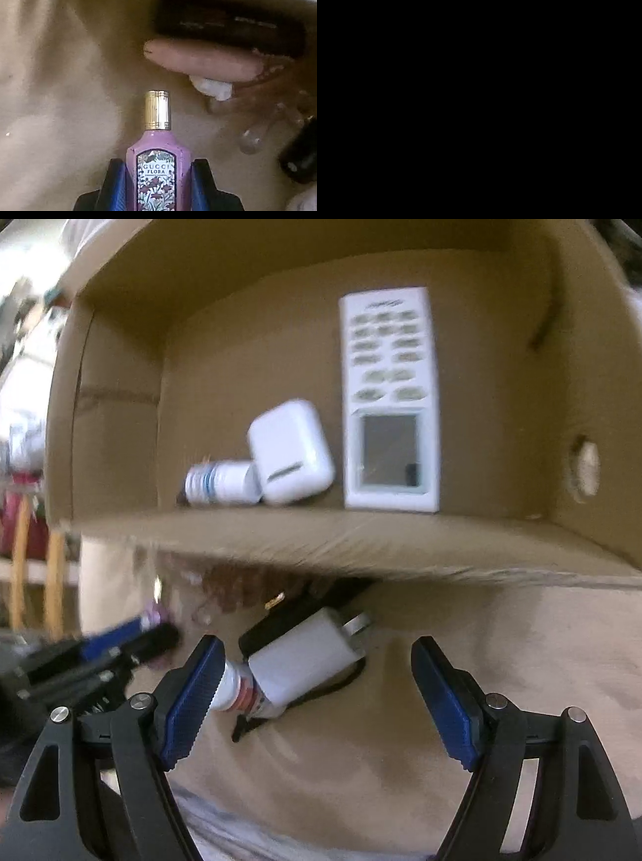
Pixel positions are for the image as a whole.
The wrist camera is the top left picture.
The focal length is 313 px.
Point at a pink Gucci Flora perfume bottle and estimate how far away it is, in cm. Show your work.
Position in the image: (157, 190)
Edge pixels: (127, 168), (190, 168)
Apparent size = 190 − 127 = 63 px
True size ≈ 2.3 cm
Distance from the camera = focal length × true size / apparent size = 313 × 2.3 / 63 = 11.4 cm
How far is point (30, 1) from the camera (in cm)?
13.8
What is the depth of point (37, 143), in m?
0.130
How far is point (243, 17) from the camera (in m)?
0.122
